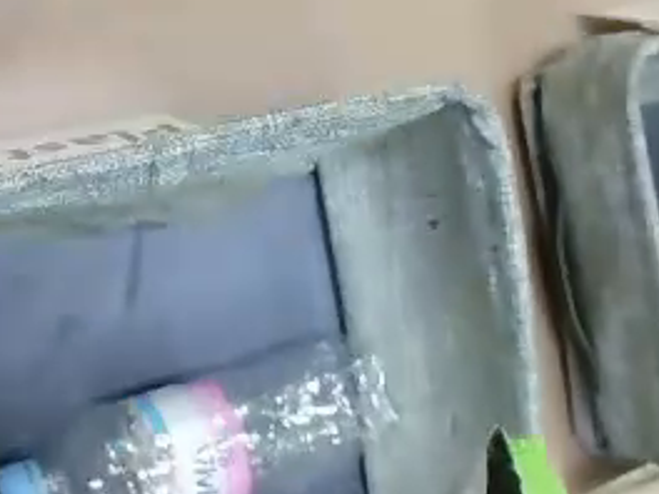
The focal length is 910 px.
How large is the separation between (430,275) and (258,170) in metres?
0.106

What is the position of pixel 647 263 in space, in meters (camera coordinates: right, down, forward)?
(0.158, 0.008, 0.432)

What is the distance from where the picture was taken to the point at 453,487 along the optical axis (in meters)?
0.425

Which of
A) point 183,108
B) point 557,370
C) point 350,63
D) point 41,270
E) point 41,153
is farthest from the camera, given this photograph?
point 557,370

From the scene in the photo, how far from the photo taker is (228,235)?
40.3 cm

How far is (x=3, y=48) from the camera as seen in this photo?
36.1cm

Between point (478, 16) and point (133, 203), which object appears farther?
point (478, 16)

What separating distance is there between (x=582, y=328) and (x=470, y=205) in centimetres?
14.3

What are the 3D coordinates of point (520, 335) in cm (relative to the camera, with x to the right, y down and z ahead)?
(8.0, 3.6, 37.1)

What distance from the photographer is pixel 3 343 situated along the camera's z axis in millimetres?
351

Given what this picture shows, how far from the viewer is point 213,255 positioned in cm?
39.9

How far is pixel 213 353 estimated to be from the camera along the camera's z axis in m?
0.398

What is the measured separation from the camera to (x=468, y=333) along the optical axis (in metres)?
0.399

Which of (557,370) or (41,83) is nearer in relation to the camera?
(41,83)

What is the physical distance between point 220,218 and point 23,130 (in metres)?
0.095

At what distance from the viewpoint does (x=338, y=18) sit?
0.442 meters

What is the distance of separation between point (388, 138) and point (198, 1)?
0.109 meters

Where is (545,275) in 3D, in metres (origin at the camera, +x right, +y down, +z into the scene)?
(0.121, 0.016, 0.497)

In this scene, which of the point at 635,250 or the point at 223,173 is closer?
the point at 223,173

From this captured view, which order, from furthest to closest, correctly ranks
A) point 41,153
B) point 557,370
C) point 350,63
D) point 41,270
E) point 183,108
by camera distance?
point 557,370, point 350,63, point 183,108, point 41,270, point 41,153

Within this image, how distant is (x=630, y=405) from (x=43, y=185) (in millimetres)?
334

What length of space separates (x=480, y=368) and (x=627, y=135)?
5.28 inches

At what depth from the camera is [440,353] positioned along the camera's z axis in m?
0.415
